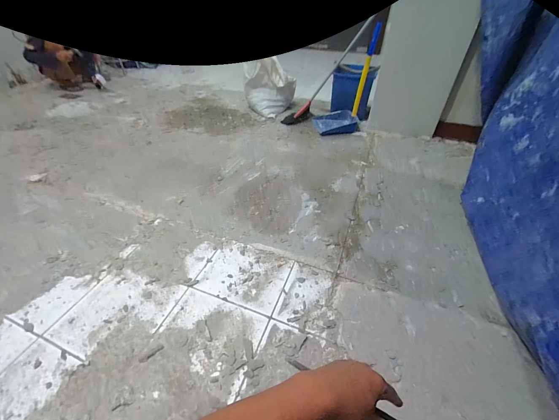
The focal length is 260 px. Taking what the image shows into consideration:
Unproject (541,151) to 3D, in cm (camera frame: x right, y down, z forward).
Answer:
(88.5, -19.9, 87.2)

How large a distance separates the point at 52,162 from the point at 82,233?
75.7 centimetres

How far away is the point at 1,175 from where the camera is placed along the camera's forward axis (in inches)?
53.49

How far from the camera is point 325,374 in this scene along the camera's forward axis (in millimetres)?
346

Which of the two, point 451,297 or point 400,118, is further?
point 400,118

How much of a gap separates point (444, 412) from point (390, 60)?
5.553ft

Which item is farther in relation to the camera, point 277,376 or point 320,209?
point 320,209

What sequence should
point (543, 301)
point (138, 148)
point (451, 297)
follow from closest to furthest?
point (543, 301)
point (451, 297)
point (138, 148)

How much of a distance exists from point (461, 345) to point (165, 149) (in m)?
1.673

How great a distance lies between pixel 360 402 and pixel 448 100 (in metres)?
1.710

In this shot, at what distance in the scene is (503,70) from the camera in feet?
3.504

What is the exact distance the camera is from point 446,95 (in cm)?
145.4

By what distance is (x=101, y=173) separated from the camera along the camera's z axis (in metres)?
1.381

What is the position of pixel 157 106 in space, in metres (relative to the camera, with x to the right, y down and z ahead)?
(-0.996, -0.843, 2.111)

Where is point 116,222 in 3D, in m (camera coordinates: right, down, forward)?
(-0.696, 0.055, 1.105)

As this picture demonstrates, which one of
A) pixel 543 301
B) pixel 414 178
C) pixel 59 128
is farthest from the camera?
pixel 59 128

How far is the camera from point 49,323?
0.783 m

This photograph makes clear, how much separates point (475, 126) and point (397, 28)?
72.4 centimetres

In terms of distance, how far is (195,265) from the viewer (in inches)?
37.15

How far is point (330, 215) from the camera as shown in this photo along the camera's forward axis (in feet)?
3.773

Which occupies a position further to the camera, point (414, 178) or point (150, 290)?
point (414, 178)

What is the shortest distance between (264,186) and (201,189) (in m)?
0.314

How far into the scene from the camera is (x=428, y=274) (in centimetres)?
91.9
